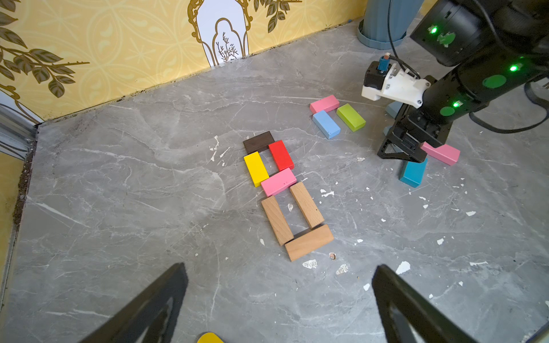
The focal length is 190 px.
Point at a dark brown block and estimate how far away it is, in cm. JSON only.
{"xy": [258, 143], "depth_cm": 38.6}
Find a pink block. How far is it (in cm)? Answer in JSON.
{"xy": [326, 104], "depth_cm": 42.8}
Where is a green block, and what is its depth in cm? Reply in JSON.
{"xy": [349, 116], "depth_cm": 41.1}
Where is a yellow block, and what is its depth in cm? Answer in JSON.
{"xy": [254, 163], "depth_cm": 36.5}
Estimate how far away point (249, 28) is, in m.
0.530
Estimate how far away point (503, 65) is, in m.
0.177
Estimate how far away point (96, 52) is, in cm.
42.5
